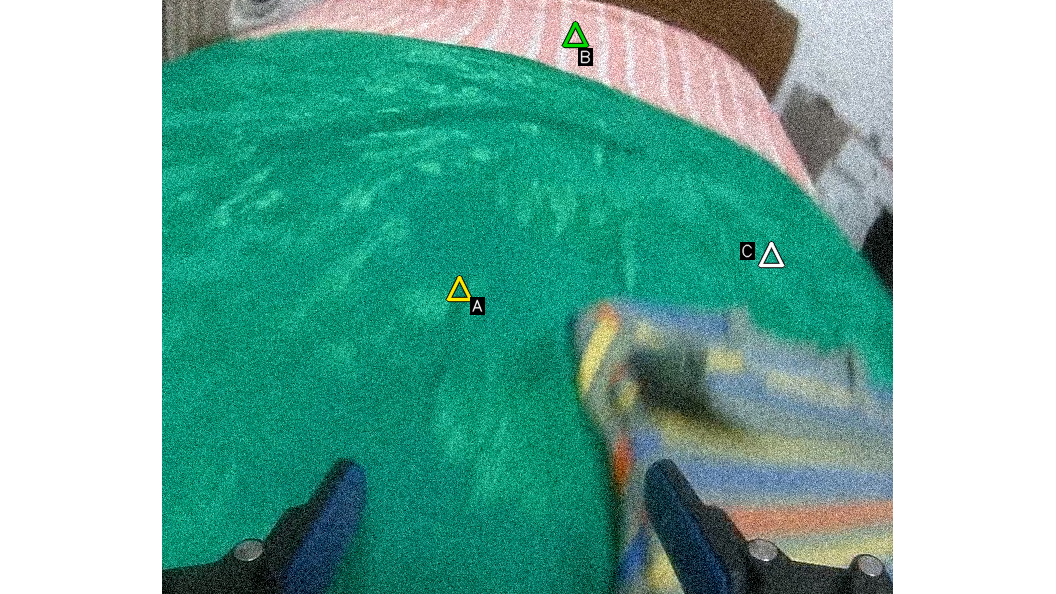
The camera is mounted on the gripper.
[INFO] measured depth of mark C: 0.428m
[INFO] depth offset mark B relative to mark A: 0.831m
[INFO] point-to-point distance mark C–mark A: 0.383m
